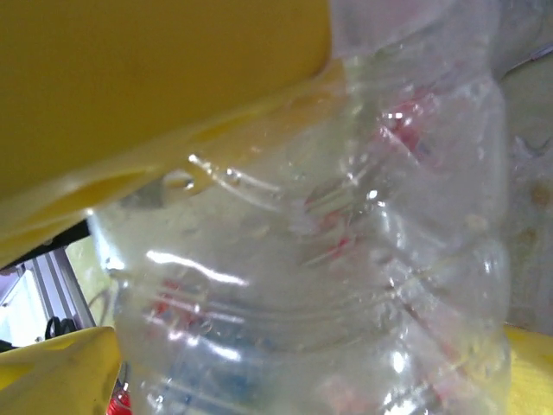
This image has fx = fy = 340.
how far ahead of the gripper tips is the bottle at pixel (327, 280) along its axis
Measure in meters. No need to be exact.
0.14 meters
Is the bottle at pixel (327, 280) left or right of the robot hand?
right
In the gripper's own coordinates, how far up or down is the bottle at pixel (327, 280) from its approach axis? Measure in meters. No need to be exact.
down 0.09 meters
